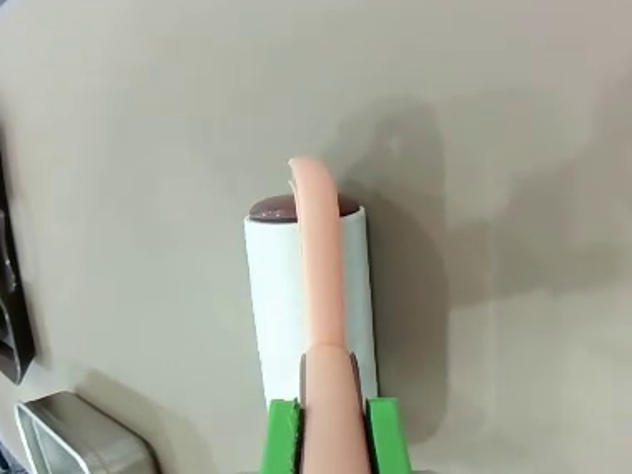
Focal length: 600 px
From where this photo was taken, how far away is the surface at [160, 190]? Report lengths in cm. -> Roughly 33.4 cm from the viewpoint.
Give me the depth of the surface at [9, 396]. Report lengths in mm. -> Roughly 741 mm from the viewpoint.
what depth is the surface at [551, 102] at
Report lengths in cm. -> 17.2 cm from the camera.
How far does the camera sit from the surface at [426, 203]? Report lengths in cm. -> 21.2 cm.
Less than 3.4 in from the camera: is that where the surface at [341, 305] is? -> no
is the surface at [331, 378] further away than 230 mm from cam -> no
